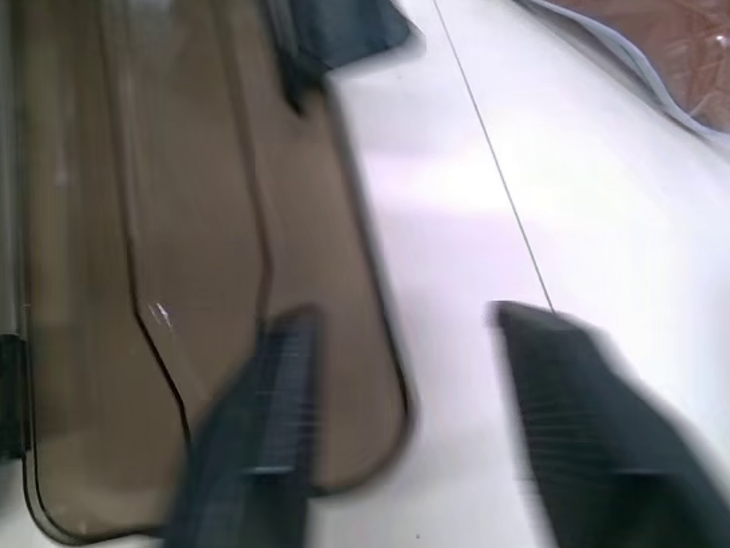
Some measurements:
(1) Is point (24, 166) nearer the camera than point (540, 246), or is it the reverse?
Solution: Should be point (24, 166).
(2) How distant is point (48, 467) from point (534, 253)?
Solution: approx 22.9 cm
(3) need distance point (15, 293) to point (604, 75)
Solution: Close to 40.3 cm.
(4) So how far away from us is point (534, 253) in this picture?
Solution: Point (534, 253) sits about 27.3 cm away.
